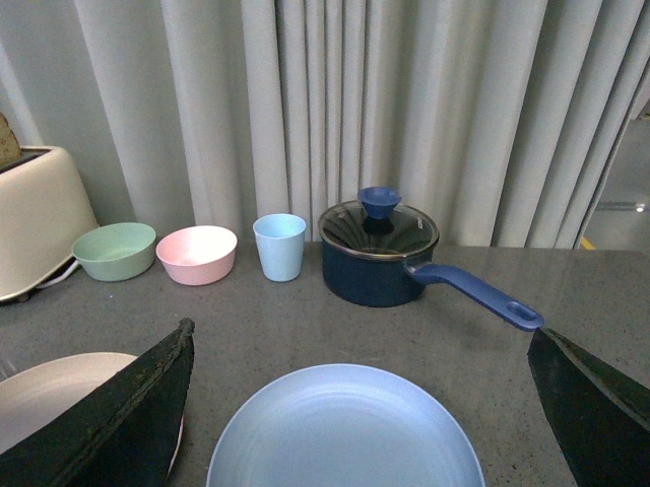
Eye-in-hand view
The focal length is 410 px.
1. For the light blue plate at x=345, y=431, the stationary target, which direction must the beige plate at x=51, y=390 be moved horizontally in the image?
right
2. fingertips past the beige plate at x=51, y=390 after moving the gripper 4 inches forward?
no
